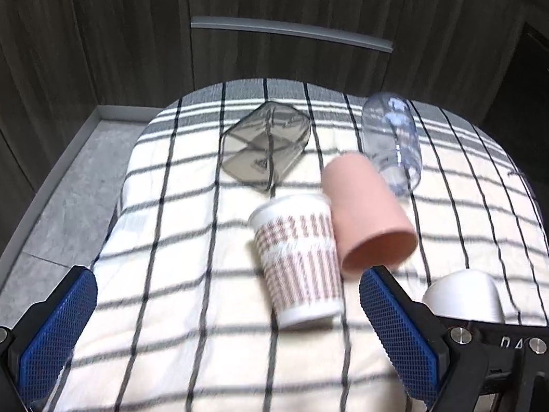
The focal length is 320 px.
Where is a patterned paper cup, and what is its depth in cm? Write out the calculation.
Pixel: (293, 227)
Opposite edges: (262, 267), (336, 250)
Span in the image = sqrt((336 - 262)^2 + (267 - 250)^2) = 76 px
Physical span ≈ 5.7 cm
Depth = focal length * physical span / span in the image = 320 * 5.7 / 76 = 24.0 cm
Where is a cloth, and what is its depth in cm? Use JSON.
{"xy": [181, 394], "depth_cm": 19.7}
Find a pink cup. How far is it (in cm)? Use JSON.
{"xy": [375, 232], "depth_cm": 22.1}
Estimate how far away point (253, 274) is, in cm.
27.0
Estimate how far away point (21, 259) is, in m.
0.78
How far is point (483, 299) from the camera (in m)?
0.15
